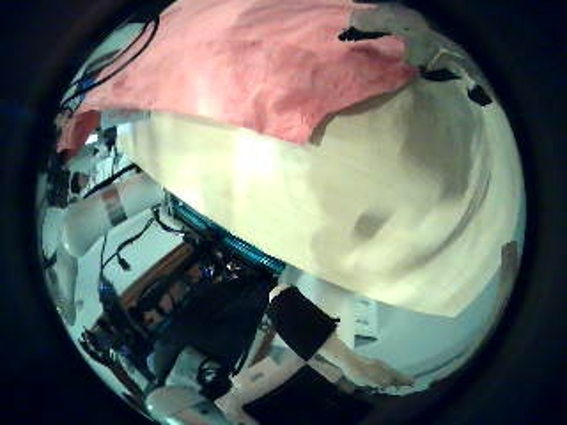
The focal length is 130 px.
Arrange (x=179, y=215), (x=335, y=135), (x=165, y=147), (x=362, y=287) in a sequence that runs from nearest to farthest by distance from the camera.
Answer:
(x=335, y=135), (x=362, y=287), (x=165, y=147), (x=179, y=215)

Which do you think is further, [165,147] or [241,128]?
[165,147]

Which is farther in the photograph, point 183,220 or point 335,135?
point 183,220

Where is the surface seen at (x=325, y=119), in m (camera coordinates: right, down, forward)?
(0.030, -0.058, 0.075)

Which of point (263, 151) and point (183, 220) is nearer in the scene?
point (263, 151)

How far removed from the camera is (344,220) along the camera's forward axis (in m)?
0.099

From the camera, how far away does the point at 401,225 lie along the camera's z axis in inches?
3.18

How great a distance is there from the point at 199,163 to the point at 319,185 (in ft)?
0.431

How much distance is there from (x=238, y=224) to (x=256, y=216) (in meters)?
0.030

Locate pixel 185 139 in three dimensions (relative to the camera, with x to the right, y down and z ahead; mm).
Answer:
(-112, -84, 127)

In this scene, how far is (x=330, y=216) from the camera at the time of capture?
10.3 cm

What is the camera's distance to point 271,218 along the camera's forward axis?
0.416 ft

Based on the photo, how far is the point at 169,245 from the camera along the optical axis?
4.317 feet

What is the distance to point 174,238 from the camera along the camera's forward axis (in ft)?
4.668

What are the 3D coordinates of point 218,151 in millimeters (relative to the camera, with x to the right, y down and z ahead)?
(-58, -56, 117)

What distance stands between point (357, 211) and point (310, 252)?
2.35 inches

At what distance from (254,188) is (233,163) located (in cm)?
3.1

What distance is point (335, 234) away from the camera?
0.353ft

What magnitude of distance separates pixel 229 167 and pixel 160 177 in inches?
7.27

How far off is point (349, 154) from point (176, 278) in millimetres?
296

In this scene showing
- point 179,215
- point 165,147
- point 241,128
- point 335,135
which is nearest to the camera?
point 335,135

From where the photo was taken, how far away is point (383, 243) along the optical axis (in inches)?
3.65

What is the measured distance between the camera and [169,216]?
32.3cm
